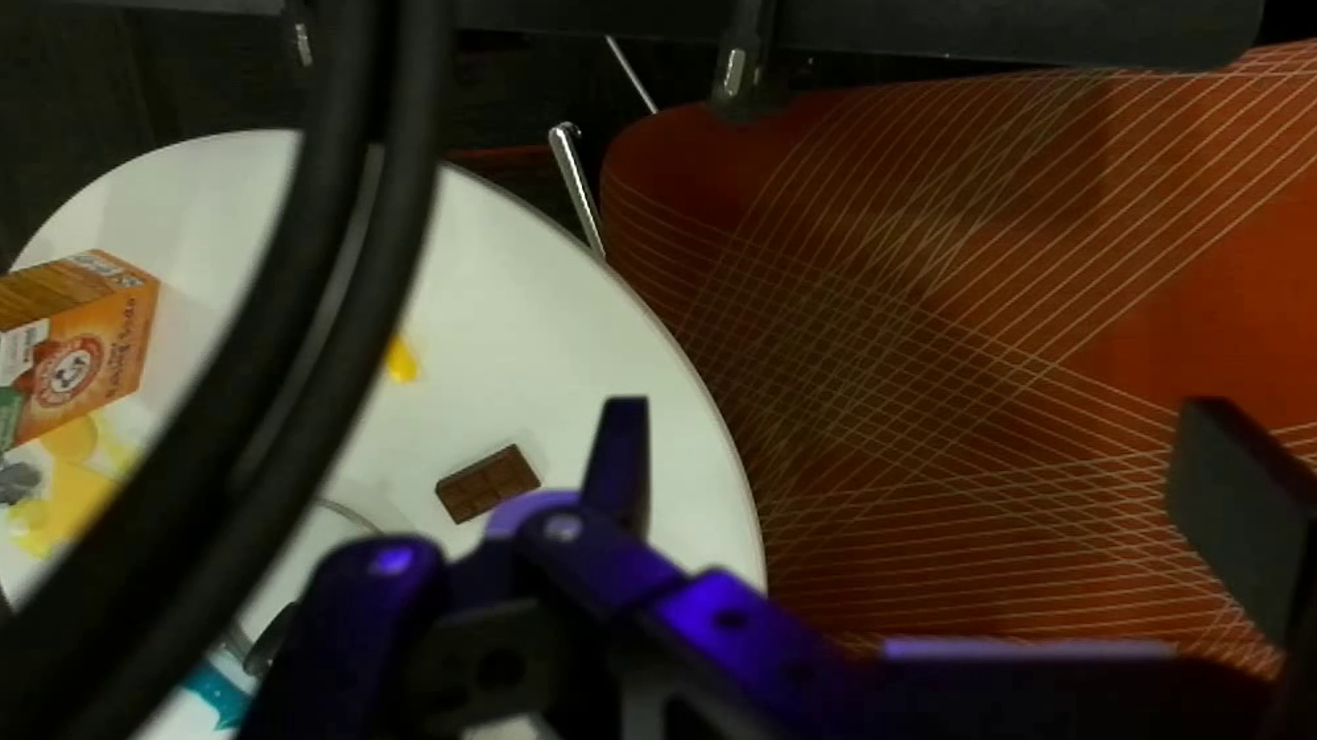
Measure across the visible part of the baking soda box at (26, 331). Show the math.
Real size ≈ 9.7 cm
Endpoints: (9, 274), (54, 426)
Size in pixels = √((54 - 9)² + (426 - 274)²) = 159 px
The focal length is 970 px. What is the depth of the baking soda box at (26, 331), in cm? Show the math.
Distance from the camera = focal length · real size / size in pixels = 970 · 9.7 / 159 = 59.2 cm
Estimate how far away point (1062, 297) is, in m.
0.831
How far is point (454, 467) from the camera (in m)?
0.641
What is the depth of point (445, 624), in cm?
10.7
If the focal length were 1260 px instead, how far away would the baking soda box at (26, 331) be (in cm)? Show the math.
Distance from the camera = focal length · real size / size in pixels = 1260 · 9.7 / 159 = 76.9 cm
